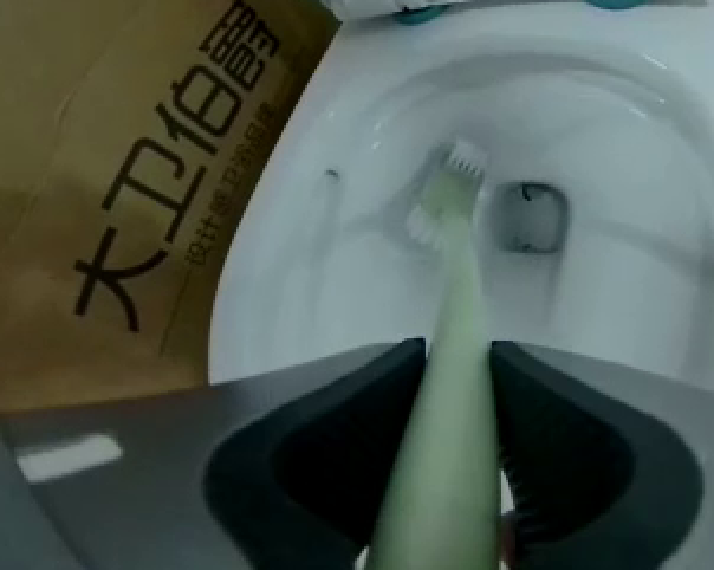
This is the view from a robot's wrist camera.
Query: So how far away from us is the spot at (381, 15) in this picture, in metres?
Result: 0.245
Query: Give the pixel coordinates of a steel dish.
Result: not in this picture
Query: So how far away from us is the drain in this picture, in metres?
Result: 0.425
